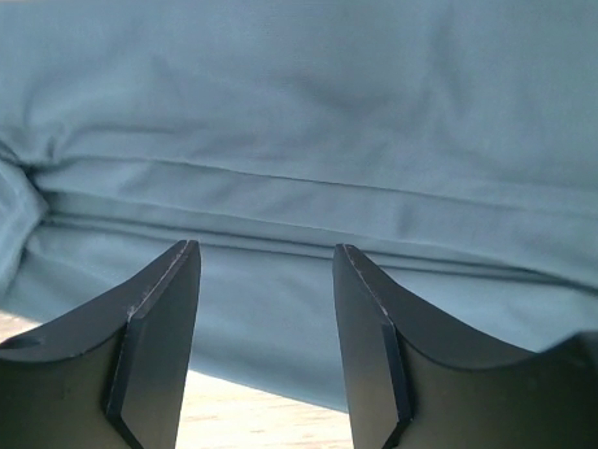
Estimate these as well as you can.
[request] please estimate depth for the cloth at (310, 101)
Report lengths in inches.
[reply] 10.1 in
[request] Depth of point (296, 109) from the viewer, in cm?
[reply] 26.0 cm
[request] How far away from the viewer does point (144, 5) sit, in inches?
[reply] 10.6 in
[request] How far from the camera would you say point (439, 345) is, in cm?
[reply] 7.6 cm
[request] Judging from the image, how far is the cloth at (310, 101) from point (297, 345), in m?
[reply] 0.141 m
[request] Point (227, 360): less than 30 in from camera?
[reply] yes
